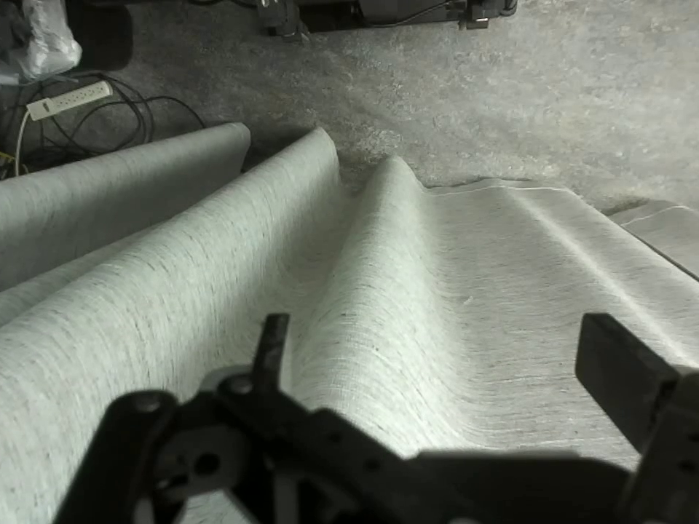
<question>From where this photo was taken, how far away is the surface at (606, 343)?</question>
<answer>145 mm</answer>
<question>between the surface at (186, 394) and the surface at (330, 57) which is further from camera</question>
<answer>The surface at (330, 57)</answer>
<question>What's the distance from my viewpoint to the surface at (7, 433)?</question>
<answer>256 mm</answer>
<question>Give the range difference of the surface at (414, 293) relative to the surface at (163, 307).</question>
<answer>217 mm</answer>
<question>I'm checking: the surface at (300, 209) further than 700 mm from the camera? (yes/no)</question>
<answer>Yes</answer>
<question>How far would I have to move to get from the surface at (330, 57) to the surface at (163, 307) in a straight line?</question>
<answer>1258 mm</answer>
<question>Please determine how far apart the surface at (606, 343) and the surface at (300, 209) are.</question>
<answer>840 mm</answer>
